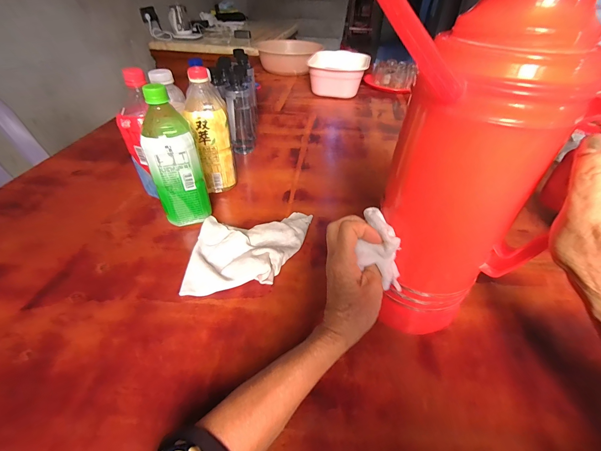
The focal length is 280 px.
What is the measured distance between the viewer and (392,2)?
0.191 meters

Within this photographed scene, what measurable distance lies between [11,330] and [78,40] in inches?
74.61

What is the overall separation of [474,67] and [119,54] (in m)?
2.337

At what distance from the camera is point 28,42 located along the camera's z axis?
1382 mm

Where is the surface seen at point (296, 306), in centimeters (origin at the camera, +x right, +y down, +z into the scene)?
(-0.5, 11.1, 38.2)

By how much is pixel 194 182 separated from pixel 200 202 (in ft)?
0.130

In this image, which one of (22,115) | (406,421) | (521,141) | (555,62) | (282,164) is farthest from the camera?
(22,115)

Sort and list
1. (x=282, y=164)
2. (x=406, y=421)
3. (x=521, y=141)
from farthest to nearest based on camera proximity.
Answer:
(x=282, y=164)
(x=406, y=421)
(x=521, y=141)

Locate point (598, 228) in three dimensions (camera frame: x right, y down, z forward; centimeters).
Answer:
(19.2, 0.2, 18.0)

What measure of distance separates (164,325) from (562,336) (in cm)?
50.6

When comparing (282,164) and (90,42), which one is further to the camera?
(90,42)

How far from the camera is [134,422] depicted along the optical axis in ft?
0.913

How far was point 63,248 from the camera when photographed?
45.3 centimetres

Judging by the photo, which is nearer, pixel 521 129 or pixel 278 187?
pixel 521 129

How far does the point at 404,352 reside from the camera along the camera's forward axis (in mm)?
332

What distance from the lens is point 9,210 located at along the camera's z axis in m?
0.525

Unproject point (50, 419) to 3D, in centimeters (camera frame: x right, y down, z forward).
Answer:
(-25.2, 19.6, 28.0)

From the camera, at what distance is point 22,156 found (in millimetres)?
882

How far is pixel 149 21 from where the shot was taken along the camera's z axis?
2086 mm

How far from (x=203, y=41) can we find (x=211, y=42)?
0.073 m

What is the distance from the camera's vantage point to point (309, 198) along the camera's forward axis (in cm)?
55.9

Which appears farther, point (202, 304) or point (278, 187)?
point (278, 187)

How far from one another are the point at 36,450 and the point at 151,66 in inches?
99.91
